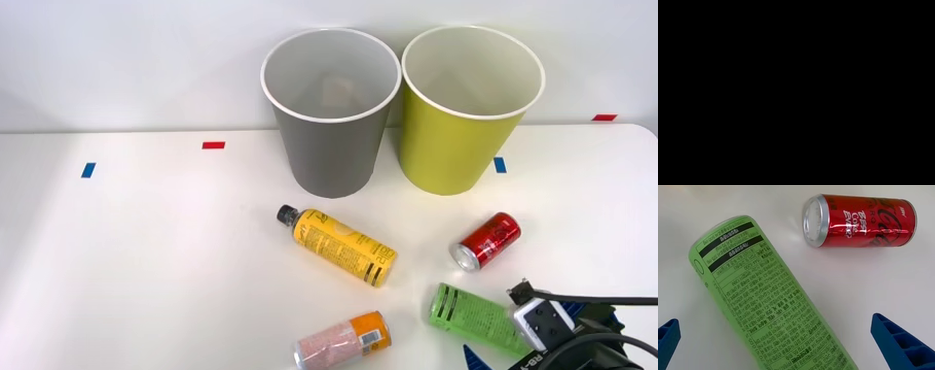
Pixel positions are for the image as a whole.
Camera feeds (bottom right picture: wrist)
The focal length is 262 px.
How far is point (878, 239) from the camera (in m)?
0.26
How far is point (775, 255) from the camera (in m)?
0.20
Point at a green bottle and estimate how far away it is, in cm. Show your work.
Location: (773, 327)
Endpoints: (760, 369), (827, 324)
Size in the image = √((827 − 760)² + (369 − 324)²) = 81 px
True size ≈ 5.9 cm
Distance = focal length × true size ÷ size in the image = 262 × 5.9 ÷ 81 = 19.1 cm
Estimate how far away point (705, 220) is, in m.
0.26
